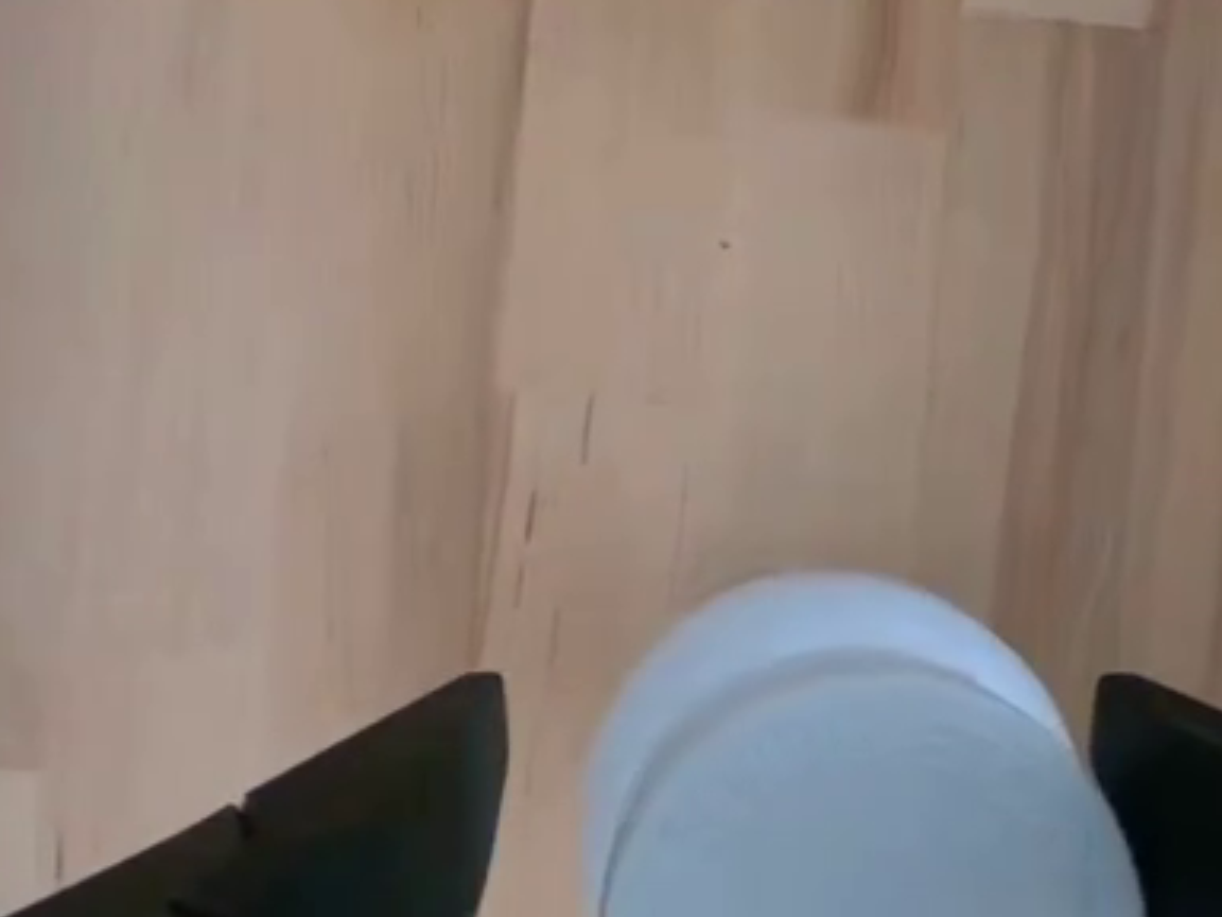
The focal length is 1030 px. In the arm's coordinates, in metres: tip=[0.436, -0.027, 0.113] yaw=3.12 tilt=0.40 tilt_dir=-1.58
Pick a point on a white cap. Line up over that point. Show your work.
White cap: pixel (851, 832)
Going straight down, the gripper lands at: (812, 710)
Error right in the image ≈ 0.001 m
Error up in the image ≈ -0.007 m
Image right, in the arm's axes = (cos(yaw), sin(yaw)) = (cos(3.12), sin(3.12)) = (-1.000, 0.022)
Image up, in the arm's axes = (-sin(yaw), cos(yaw)) = (-0.022, -1.000)
Move = error right × image right + error up × image up = 0.001 × (-1.000, 0.022) + (-0.007) × (-0.022, -1.000) = (-0.001, 0.007) m
New position = tip + move = (0.436, -0.027) + (-0.001, 0.007) = (0.435, -0.020) m
Distance to move = √((-0.001)² + 0.007²) = 0.007 m
Lined up to begin with (within 0.02 m)? 0.007 < 0.02, so yes
